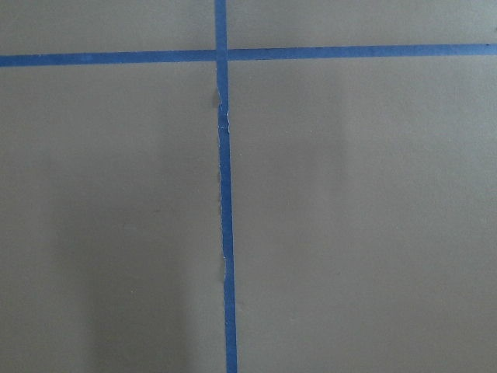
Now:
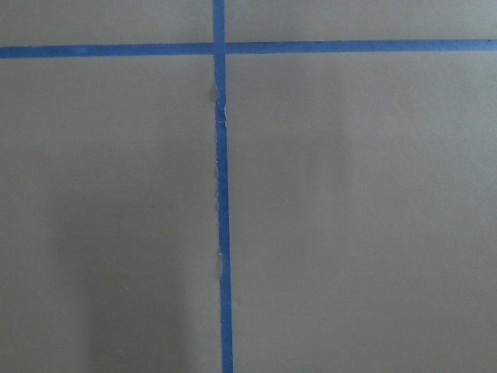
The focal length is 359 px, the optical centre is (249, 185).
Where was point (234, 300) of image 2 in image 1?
[238, 303]
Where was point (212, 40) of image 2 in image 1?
[214, 47]
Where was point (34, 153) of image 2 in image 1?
[40, 159]
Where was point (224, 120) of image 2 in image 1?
[226, 125]
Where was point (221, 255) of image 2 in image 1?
[225, 258]
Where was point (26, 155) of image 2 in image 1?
[32, 161]
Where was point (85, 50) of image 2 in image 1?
[90, 57]
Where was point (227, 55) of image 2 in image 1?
[229, 62]
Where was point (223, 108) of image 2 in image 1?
[225, 114]
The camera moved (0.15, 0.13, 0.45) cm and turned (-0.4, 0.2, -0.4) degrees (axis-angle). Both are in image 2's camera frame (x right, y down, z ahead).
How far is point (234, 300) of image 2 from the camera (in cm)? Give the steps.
Same point in image 1: (238, 303)
Lens distortion: small
Corrected for the turn = (238, 303) rotated by (0.4, -0.2, 0.4) degrees = (236, 300)
Disparity in x = 236 - 234 = 2 px, too small to triangulate
Depth by eye ≈ 32.3 cm
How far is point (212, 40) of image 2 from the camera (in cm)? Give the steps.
Same point in image 1: (214, 47)
Lens distortion: small
Corrected for the turn = (214, 47) rotated by (0.4, -0.2, 0.4) degrees = (214, 44)
Disparity in y = 44 - 40 = 4 px, too small to triangulate
Depth by eye ≈ 31.5 cm
